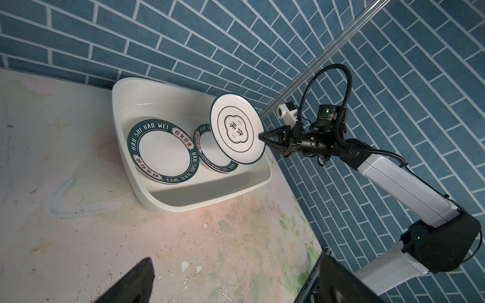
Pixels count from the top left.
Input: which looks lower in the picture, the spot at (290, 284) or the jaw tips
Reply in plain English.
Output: In the picture, the spot at (290, 284) appears lower than the jaw tips.
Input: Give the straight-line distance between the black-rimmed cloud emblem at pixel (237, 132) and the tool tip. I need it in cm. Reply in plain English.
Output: The gap between the jaw tips and the black-rimmed cloud emblem at pixel (237, 132) is about 35 cm.
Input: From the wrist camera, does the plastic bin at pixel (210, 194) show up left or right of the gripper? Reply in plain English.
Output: Measured against the claw, the plastic bin at pixel (210, 194) lies left.
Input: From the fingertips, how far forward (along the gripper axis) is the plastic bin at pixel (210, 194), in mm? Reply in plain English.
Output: For the fingertips to be even with the plastic bin at pixel (210, 194), the arm must advance 340 mm.
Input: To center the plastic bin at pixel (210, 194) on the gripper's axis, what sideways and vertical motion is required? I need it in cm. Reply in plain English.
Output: To center the plastic bin at pixel (210, 194) on the tool axis, the gripper moves 8 cm left and 21 cm down.
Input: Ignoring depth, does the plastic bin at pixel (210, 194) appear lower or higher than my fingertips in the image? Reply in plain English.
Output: The plastic bin at pixel (210, 194) is higher in the image.
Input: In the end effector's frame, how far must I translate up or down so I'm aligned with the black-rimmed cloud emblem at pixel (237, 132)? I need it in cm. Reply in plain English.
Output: The TCP, moving up or down in the gripper's frame to center on the black-rimmed cloud emblem at pixel (237, 132), needs to go 4 cm down.
